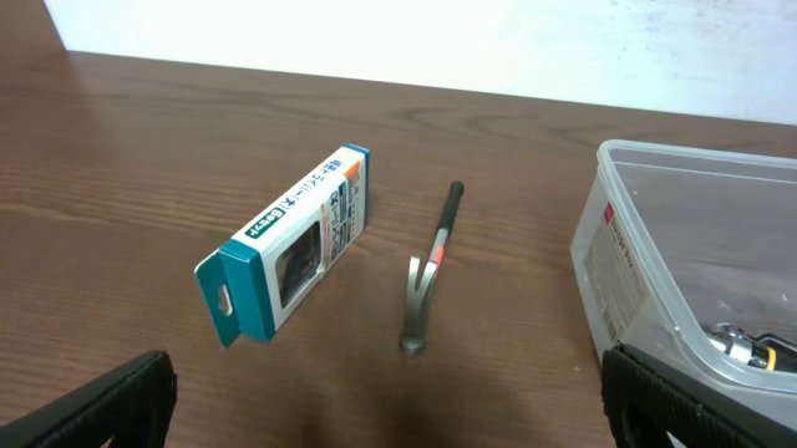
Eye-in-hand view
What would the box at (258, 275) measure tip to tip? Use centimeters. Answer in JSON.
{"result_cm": 14.4}

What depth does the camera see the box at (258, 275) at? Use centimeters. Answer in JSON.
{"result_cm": 22.4}

